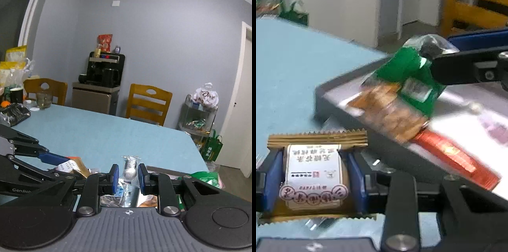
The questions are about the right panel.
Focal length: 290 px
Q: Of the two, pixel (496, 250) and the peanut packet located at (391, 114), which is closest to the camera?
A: pixel (496, 250)
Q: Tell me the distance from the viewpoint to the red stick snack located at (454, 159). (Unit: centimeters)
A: 30.2
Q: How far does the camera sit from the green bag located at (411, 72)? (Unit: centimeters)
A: 34.7
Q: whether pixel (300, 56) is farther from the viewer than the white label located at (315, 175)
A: yes
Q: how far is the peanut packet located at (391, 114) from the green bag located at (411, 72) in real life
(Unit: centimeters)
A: 6.1
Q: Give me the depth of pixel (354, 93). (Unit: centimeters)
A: 38.4
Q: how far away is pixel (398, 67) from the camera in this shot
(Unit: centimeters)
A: 35.7
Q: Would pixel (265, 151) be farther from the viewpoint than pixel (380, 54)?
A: no
